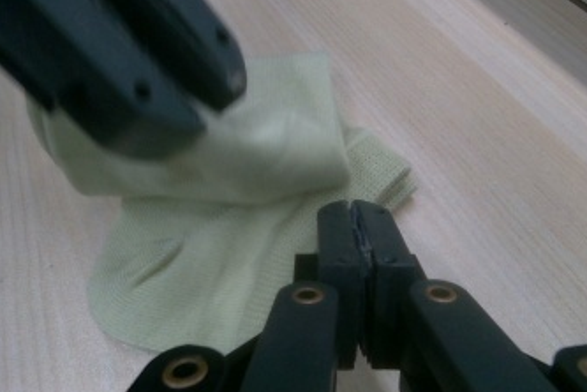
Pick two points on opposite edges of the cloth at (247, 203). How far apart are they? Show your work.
Physical size ~ 9.9 cm
Edge pixels: (110, 233), (408, 169)
Size in pixels = sqrt((408 - 110)**2 + (233 - 169)**2) = 305 px
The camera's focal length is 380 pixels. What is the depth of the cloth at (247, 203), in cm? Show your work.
Distance from the camera = focal length * physical size / size in pixels = 380 * 9.9 / 305 = 12.3 cm
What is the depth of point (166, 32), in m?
0.073
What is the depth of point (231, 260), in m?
0.109
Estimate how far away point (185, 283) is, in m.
0.112
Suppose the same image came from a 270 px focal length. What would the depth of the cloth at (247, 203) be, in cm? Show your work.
Distance from the camera = focal length * physical size / size in pixels = 270 * 9.9 / 305 = 8.8 cm
